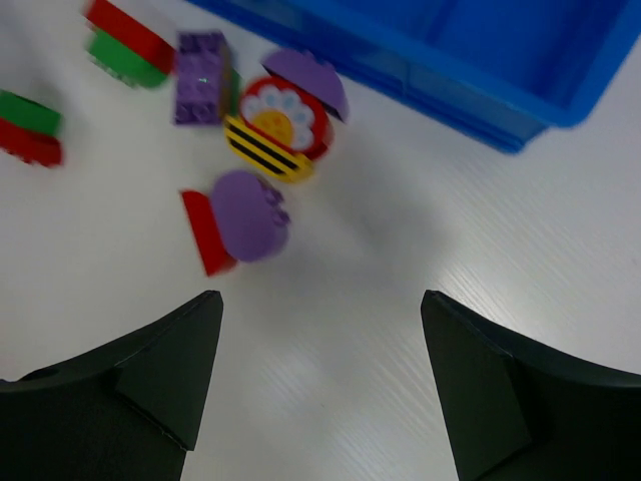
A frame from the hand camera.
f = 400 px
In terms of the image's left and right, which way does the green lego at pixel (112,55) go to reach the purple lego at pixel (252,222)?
Right
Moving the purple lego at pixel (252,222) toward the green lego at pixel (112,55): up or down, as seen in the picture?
Up
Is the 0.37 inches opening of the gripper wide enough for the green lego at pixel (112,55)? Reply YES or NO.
NO
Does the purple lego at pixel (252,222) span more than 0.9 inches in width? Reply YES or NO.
YES
